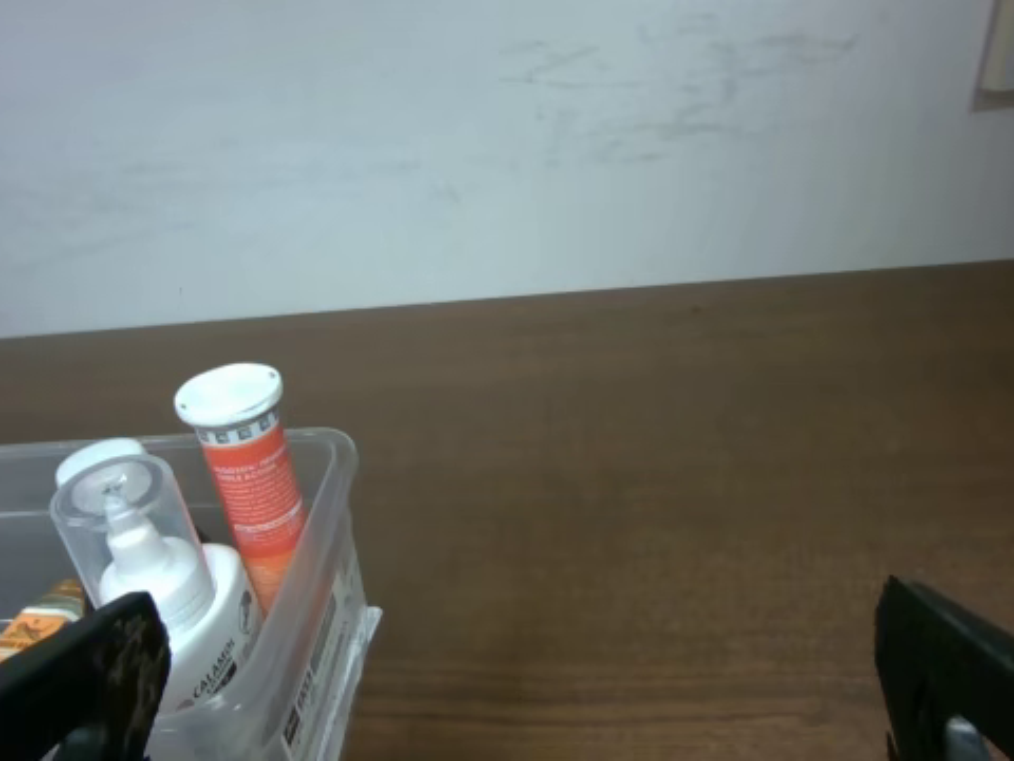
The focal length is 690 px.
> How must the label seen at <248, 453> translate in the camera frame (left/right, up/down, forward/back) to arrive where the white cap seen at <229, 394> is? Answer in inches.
left by 0.2 in, then up by 0.8 in, then back by 0.0 in
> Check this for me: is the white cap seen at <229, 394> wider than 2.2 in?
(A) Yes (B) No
B
